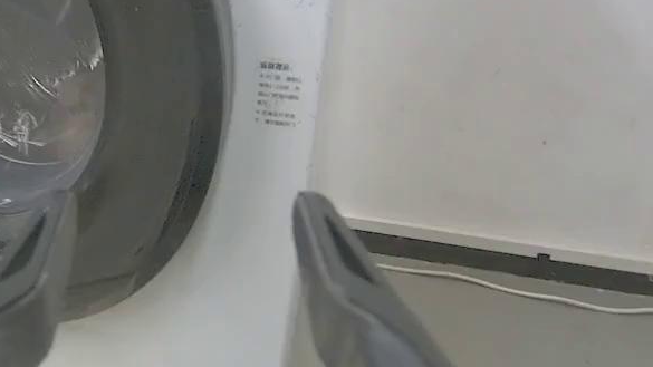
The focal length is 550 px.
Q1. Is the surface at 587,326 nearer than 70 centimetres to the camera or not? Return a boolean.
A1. false

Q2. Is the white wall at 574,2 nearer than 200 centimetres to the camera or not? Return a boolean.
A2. true

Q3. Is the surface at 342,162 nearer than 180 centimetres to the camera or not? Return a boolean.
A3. true

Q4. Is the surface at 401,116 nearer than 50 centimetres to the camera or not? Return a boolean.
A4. false

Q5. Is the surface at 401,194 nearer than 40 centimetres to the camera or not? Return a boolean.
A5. false

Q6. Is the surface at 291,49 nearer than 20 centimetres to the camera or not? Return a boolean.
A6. false

